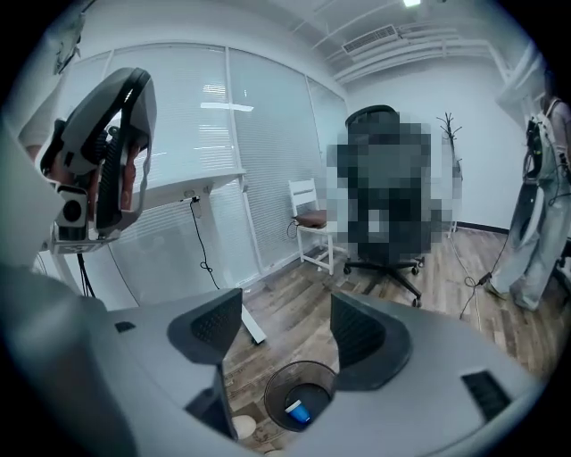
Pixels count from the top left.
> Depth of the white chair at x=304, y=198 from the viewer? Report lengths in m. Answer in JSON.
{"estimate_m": 1.36}
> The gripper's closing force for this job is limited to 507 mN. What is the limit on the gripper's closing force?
507 mN
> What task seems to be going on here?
The gripper seems to be putting a blue item into a waste bin, or taking it out.
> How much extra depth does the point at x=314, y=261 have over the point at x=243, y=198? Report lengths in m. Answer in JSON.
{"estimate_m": 0.20}
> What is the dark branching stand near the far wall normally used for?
Hanging coats and bags
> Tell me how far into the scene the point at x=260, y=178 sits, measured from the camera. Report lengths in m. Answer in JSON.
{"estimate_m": 1.14}
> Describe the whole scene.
An open gripper is held above a round dark bin with a blue item inside, on a wood-look floor. Around it are a white chair with something brown on its seat, a dark office chair that is partly pixelated, and a row of glass panels with blinds. A person in light-coloured trousers is at the right edge, and another gripper-like device is at the upper left.
